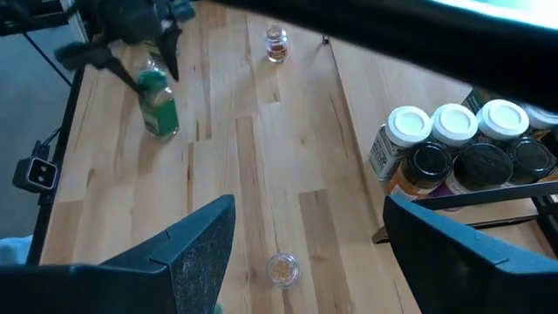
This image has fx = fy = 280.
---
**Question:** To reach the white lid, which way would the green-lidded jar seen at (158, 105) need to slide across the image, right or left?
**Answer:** right

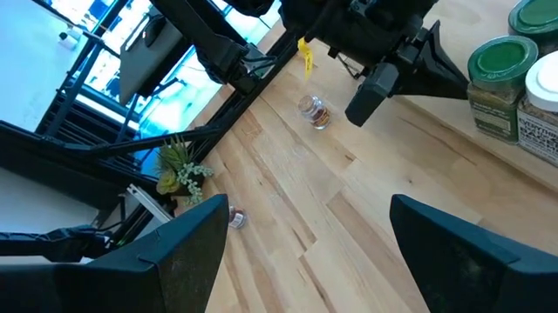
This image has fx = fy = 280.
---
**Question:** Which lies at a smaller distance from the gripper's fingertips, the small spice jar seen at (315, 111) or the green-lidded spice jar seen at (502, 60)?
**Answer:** green-lidded spice jar

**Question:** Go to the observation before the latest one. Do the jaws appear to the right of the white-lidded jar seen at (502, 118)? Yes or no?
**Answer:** No

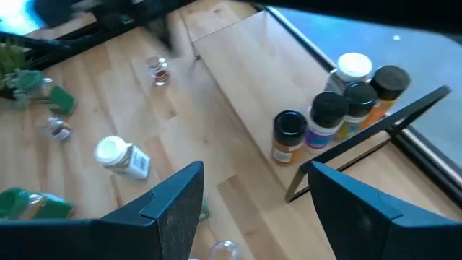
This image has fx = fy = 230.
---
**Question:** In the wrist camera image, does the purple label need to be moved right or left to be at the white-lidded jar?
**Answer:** left

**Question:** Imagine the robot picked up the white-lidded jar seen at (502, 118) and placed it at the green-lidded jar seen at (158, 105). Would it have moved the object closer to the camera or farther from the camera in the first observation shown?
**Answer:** farther

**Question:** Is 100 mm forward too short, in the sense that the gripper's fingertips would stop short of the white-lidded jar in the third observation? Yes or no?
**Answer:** Yes

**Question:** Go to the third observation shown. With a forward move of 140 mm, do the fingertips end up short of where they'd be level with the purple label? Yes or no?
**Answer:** Yes

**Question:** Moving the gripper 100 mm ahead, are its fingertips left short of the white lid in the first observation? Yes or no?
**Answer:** Yes

